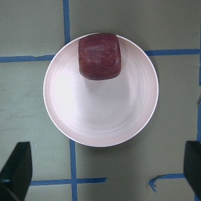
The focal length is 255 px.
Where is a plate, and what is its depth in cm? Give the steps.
Position in the image: (101, 117)
Opposite edges: (43, 91), (158, 91)
Apparent size = 158 - 43 = 115 px
Physical size ≈ 19.6 cm
Depth = focal length × physical size / apparent size = 255 × 19.6 / 115 = 43.5 cm
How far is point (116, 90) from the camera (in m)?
0.458
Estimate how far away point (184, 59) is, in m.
0.455
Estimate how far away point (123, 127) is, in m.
0.461
